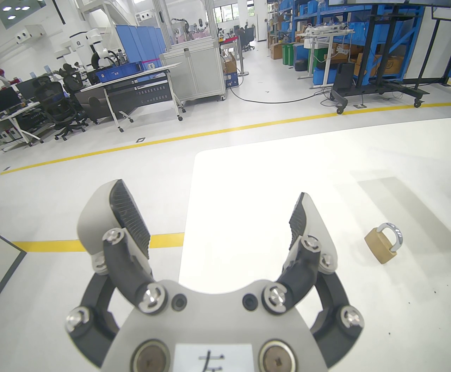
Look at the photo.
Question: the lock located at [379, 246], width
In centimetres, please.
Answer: Best guess: 5.1 cm.

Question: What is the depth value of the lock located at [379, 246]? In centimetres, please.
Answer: That's 23.9 cm.

